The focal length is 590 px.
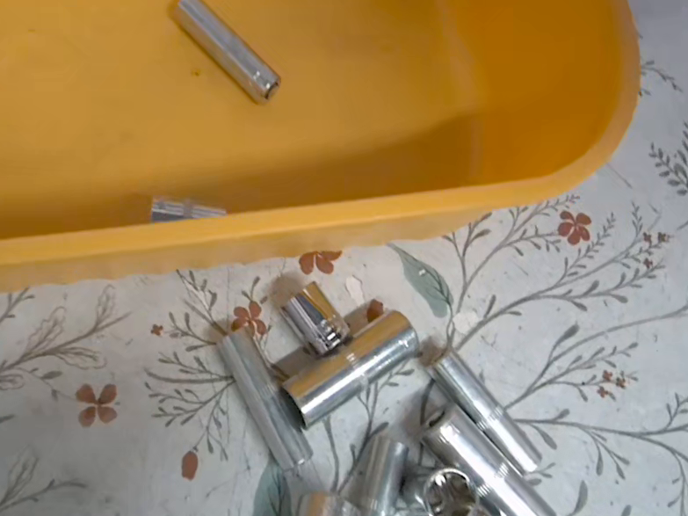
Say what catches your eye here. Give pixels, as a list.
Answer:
- shallow yellow plastic storage box [84,262]

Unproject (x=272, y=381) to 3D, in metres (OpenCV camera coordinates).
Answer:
(-0.025, 0.039, 0.193)

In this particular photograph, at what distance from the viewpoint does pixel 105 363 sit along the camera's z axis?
0.184 metres

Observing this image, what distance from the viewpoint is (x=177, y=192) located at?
20.3 centimetres

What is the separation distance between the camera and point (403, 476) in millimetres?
201

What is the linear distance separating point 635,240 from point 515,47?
0.278 feet

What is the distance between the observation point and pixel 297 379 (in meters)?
0.191

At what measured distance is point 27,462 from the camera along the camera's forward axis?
170mm

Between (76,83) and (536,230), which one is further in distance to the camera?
(536,230)

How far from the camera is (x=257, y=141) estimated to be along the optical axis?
8.52 inches

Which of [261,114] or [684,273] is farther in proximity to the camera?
[684,273]

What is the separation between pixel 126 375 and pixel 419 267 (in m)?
0.110

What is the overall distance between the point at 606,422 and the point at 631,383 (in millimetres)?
18

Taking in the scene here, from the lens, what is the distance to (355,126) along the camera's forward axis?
229mm

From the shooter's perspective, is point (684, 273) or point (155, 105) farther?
point (684, 273)

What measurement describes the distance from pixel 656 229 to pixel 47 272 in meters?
0.229

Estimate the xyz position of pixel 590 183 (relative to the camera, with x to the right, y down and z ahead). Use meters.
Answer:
(0.094, -0.026, 0.255)

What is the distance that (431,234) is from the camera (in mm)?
211
